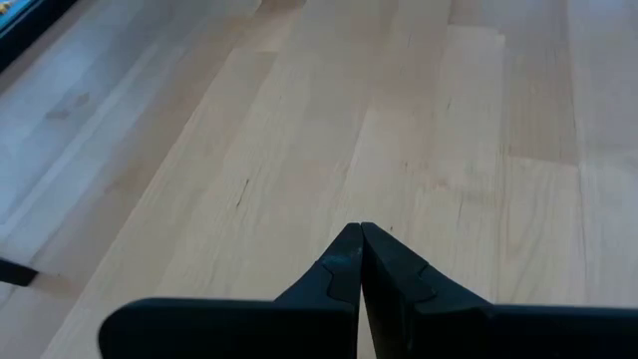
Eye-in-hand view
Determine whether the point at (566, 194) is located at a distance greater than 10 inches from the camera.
no
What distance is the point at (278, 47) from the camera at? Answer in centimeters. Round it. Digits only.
29
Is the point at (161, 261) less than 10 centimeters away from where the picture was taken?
no
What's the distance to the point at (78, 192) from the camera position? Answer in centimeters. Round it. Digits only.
24
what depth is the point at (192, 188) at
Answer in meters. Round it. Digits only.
0.23
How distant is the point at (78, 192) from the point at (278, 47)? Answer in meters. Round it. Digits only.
0.20
